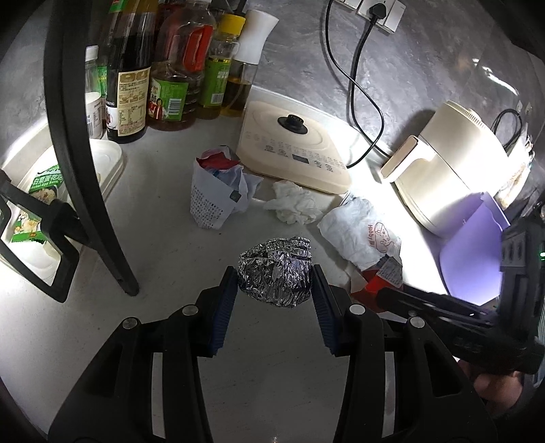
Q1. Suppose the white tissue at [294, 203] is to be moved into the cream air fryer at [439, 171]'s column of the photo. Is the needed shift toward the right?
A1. Yes

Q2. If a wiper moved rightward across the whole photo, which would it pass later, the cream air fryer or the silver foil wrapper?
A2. The cream air fryer

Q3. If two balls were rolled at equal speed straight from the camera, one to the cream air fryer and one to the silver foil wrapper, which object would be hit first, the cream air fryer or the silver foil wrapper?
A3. The silver foil wrapper

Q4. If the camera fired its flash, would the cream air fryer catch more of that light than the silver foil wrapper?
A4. No

